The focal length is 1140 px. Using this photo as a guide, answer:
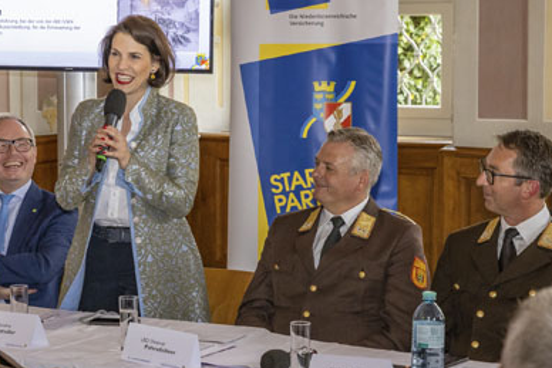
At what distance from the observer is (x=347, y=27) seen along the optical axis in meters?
4.93

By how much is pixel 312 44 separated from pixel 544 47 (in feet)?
5.36

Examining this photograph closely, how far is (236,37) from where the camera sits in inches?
203

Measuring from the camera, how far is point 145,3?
5393 millimetres

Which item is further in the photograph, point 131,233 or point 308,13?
point 308,13

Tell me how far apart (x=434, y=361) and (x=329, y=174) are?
3.68 feet

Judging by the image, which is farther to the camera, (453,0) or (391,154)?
(453,0)

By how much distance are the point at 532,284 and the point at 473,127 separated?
289 centimetres

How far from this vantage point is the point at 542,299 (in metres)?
1.49

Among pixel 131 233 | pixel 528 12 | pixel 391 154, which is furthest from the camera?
pixel 528 12

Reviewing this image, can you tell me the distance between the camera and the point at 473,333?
3.52 m

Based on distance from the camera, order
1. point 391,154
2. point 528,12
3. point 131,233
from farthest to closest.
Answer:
point 528,12 → point 391,154 → point 131,233

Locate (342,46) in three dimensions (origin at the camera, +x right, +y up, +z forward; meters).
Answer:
(0.29, 0.60, 4.96)

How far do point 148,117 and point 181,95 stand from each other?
340cm

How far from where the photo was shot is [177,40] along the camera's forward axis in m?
5.30

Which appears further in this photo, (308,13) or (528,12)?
(528,12)

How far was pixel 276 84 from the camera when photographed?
5071 mm

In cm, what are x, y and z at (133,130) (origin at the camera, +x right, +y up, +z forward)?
(-50, 19, 401)

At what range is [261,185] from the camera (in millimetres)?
5130

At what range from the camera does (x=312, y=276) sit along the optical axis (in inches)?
144

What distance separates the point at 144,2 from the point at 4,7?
0.72 m

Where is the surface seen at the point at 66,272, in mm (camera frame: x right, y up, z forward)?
(-735, -309, 3984)

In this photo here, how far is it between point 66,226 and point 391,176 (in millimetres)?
1482
